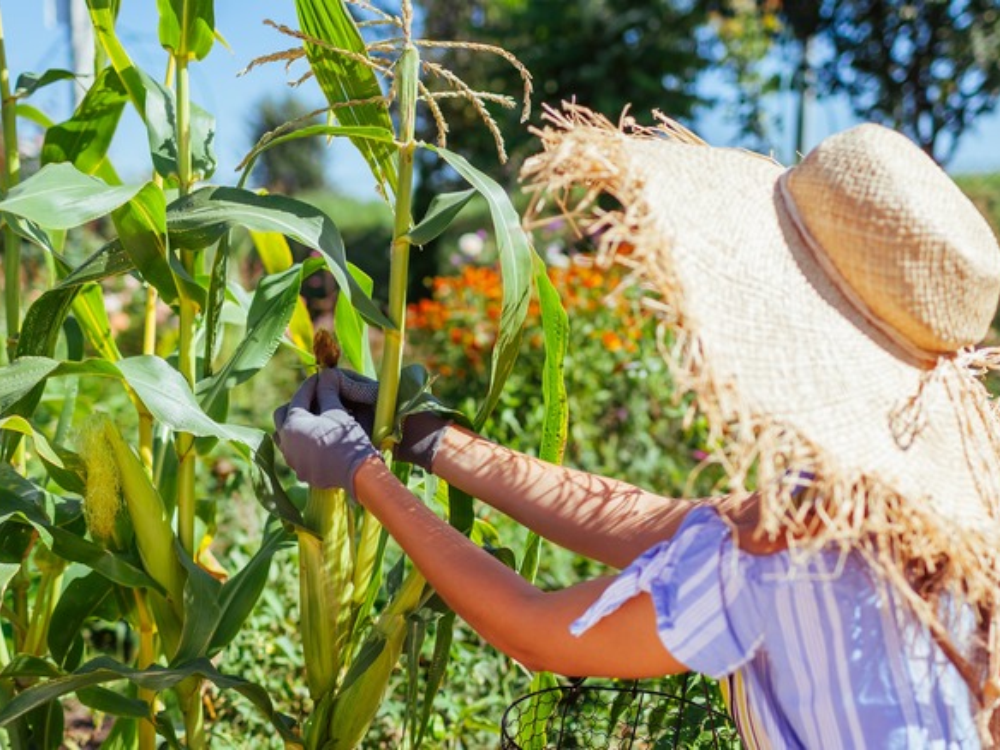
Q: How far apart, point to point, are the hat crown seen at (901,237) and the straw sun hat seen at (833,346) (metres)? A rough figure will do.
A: around 0.1 meters
